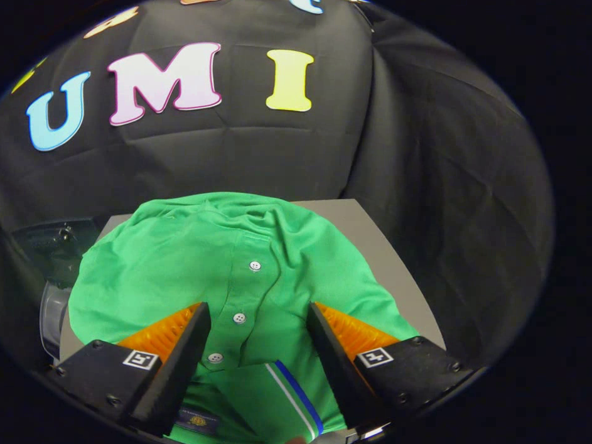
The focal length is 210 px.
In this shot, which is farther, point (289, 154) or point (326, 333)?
point (289, 154)

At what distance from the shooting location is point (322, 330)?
11.0 centimetres

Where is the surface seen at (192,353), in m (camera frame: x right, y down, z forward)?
(-0.055, 0.086, 0.082)

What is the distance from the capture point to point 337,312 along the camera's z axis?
5.17 inches

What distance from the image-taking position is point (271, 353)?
131 millimetres

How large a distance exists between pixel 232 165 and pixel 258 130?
16.2 centimetres

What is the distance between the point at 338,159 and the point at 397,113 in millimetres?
351

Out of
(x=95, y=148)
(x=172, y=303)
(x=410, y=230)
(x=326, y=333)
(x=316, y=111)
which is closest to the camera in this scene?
(x=326, y=333)

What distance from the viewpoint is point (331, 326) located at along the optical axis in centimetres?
11.3

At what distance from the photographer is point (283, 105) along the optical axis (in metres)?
0.579

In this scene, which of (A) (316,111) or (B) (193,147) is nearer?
(B) (193,147)

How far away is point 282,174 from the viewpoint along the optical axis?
74.6cm

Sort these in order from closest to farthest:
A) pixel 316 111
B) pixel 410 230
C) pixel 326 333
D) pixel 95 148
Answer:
1. pixel 326 333
2. pixel 95 148
3. pixel 316 111
4. pixel 410 230

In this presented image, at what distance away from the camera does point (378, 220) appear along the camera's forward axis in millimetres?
870

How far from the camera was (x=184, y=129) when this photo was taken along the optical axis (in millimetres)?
498

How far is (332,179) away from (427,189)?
40.2 centimetres

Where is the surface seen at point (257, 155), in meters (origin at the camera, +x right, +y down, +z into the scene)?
(-0.123, -0.261, 0.659)

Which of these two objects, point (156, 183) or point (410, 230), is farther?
point (410, 230)

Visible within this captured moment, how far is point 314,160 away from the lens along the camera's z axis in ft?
2.505

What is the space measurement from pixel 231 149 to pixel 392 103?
2.160ft

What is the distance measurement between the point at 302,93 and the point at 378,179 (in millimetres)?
489

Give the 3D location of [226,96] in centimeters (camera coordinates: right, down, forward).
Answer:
(-18.7, -44.4, 49.0)

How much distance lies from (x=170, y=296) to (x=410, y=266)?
87.9 cm
